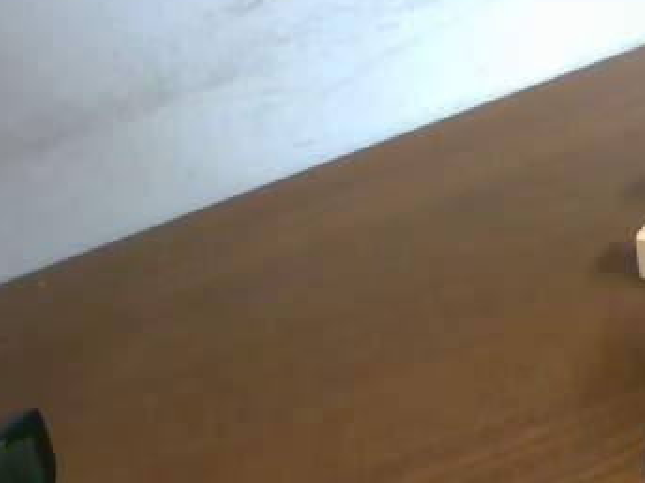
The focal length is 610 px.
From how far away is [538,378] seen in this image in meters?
0.305

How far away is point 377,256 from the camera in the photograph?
45.3 centimetres

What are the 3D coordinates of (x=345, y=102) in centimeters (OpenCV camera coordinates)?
(2.3, -13.7, 59.8)

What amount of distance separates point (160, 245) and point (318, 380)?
0.303 meters

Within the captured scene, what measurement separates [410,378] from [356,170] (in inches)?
11.30

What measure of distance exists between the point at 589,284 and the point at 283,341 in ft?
0.645

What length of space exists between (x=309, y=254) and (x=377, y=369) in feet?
0.505

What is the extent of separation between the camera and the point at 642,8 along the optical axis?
22.07 inches

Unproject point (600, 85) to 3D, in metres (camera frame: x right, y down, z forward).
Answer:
(0.256, -0.143, 0.542)

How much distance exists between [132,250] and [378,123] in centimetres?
28.0

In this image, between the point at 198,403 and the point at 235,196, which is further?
the point at 235,196

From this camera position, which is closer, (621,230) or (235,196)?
(621,230)

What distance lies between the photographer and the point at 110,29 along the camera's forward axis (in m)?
0.554

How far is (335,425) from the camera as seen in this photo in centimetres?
33.3

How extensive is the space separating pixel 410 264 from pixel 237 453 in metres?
0.171

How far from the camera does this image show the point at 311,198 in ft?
1.879

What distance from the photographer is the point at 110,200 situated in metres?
0.640

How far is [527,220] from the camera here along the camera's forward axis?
1.370ft

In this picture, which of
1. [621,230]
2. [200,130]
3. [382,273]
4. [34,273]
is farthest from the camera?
[34,273]

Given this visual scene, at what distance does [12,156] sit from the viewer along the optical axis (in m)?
0.612

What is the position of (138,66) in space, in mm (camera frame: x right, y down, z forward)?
(-171, -163, 572)

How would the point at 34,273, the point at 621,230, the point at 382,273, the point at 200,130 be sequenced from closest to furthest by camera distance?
1. the point at 621,230
2. the point at 382,273
3. the point at 200,130
4. the point at 34,273

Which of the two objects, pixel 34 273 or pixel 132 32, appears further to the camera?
pixel 34 273
